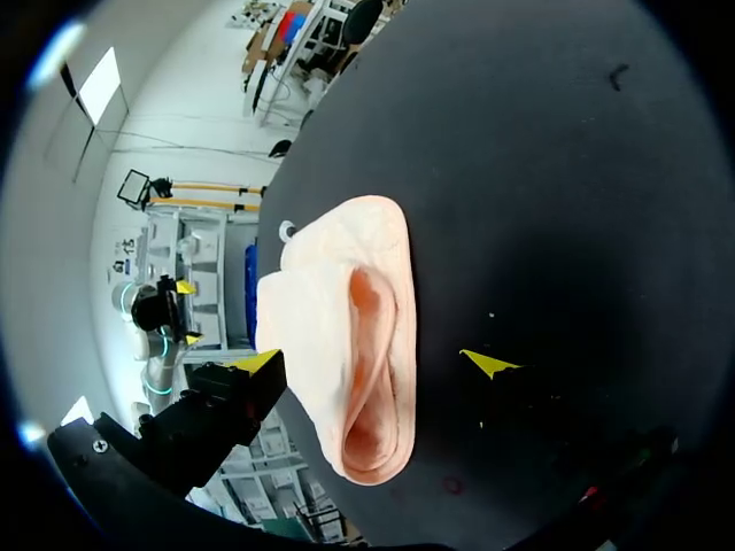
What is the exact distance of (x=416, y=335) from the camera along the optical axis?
0.471 feet

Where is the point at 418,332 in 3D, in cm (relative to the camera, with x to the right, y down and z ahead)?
(2.8, 3.6, 14.3)

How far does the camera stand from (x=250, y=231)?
2054 millimetres

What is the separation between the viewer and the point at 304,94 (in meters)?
1.998

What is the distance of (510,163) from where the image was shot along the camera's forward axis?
0.297 ft

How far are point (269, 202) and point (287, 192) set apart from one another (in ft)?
0.703

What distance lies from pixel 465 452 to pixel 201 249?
7.214ft

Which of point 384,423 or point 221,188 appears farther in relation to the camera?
point 221,188

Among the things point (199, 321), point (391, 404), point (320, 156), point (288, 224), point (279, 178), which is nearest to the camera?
point (391, 404)

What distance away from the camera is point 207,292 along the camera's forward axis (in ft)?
5.557

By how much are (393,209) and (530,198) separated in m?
0.092

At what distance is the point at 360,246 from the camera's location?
19.0 centimetres

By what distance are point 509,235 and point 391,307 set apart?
8.2cm

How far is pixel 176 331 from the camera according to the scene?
38.2 cm

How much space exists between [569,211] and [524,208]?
0.84 inches

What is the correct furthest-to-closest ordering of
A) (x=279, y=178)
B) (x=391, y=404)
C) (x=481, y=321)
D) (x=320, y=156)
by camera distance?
(x=279, y=178) → (x=320, y=156) → (x=391, y=404) → (x=481, y=321)

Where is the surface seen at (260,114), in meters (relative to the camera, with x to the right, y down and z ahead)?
(-1.123, -1.584, 1.833)

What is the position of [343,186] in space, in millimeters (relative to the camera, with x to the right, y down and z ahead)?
(-29, -86, 228)

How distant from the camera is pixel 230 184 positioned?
1.962m

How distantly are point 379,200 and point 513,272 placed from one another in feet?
0.366

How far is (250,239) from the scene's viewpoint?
2064 millimetres

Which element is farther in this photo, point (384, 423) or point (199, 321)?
point (199, 321)

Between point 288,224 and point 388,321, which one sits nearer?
point 388,321
